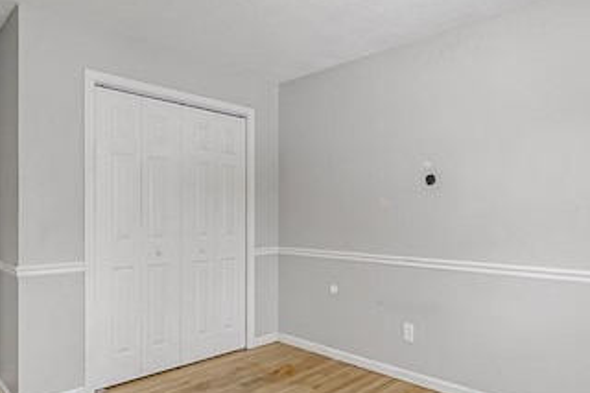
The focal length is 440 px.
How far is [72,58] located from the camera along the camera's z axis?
3.02 m

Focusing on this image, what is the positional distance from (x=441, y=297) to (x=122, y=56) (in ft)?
9.14

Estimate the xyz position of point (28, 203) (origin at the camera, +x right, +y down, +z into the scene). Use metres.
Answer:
(-1.58, 0.05, 2.84)

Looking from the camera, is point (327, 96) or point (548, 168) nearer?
point (548, 168)

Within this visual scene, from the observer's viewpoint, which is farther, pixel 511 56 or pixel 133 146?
pixel 133 146

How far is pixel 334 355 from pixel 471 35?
2640 mm

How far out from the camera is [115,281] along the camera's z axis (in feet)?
10.6

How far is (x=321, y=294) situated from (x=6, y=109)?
263 centimetres

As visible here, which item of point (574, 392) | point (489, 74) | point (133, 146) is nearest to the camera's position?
point (574, 392)

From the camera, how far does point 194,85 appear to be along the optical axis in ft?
11.9

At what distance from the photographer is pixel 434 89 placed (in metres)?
2.98

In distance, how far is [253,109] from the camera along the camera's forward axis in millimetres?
4011

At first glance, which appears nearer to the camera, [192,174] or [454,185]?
[454,185]

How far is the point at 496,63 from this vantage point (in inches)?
104

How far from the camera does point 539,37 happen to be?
2449 millimetres

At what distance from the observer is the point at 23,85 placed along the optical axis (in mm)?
2832

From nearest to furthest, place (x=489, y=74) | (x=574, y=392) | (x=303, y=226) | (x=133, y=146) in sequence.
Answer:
1. (x=574, y=392)
2. (x=489, y=74)
3. (x=133, y=146)
4. (x=303, y=226)

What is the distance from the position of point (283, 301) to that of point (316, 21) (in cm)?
248

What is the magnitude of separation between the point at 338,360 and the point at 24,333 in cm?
218

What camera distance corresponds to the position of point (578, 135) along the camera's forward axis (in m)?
2.28

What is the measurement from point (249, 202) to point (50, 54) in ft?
5.94

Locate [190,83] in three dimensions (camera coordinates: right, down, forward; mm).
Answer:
(-790, -882, 3590)

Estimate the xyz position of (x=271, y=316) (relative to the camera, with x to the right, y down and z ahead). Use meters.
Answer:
(-0.18, 1.13, 4.11)
